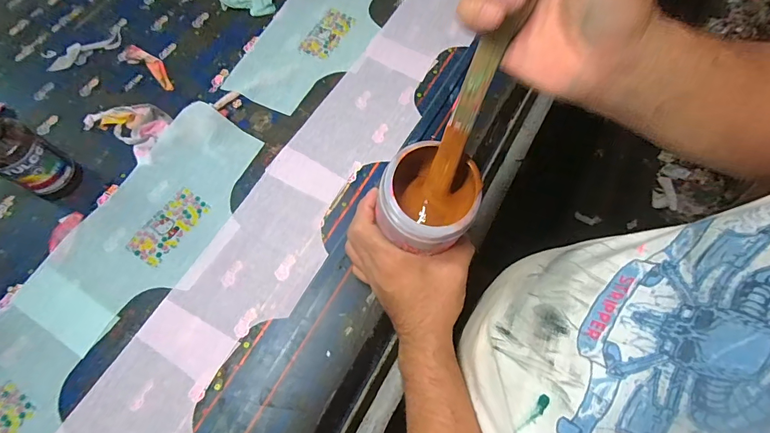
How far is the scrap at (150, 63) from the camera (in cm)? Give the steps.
Endpoints: (121, 53), (174, 89)
Actual span ~ 9.5 cm
Span in the image = sqrt((174 - 121)**2 + (89 - 53)**2) = 64 px
Focal length ~ 400 px
Distance = focal length * actual span / span in the image = 400 * 9.5 / 64 = 59.4 cm
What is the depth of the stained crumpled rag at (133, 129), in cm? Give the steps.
Endpoints: (84, 117), (148, 156)
Actual span ~ 10.2 cm
Span in the image = sqrt((148 - 84)**2 + (156 - 117)**2) = 75 px
Distance = focal length * actual span / span in the image = 400 * 10.2 / 75 = 54.4 cm
